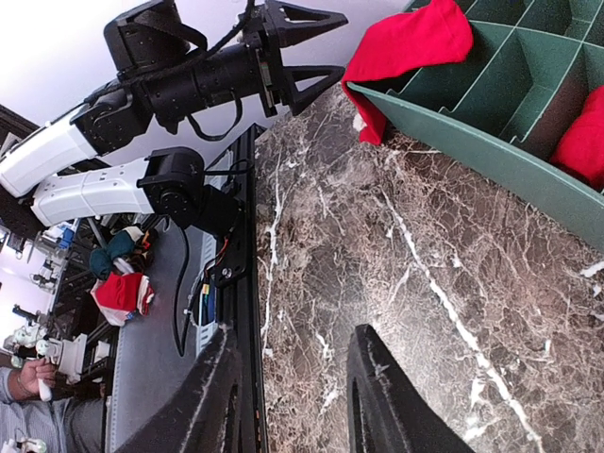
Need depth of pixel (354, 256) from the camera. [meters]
0.298 meters.
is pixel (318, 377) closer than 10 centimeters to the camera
No.
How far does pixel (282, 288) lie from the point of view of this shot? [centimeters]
35.0 centimeters.
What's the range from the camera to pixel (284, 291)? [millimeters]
345 millimeters.
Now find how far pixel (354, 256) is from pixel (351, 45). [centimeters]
37.4 centimeters.
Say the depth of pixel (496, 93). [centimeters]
20.2 centimeters.
